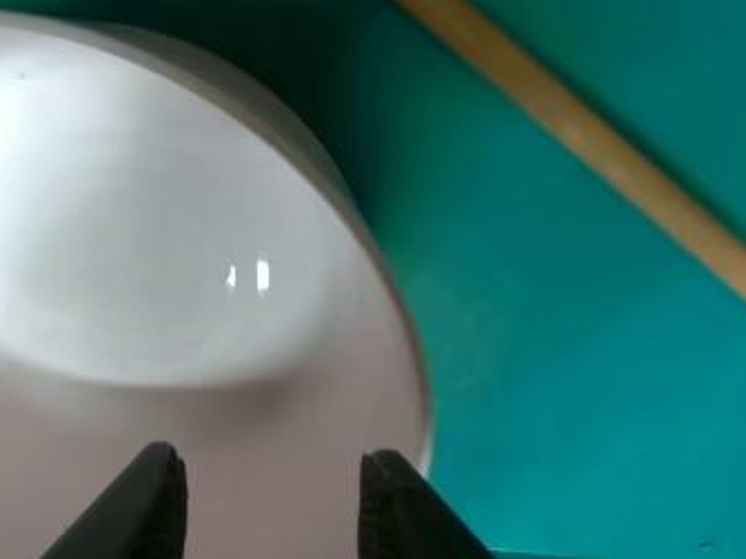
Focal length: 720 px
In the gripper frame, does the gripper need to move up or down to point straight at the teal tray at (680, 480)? down
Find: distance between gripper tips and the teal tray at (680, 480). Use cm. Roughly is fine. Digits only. 11
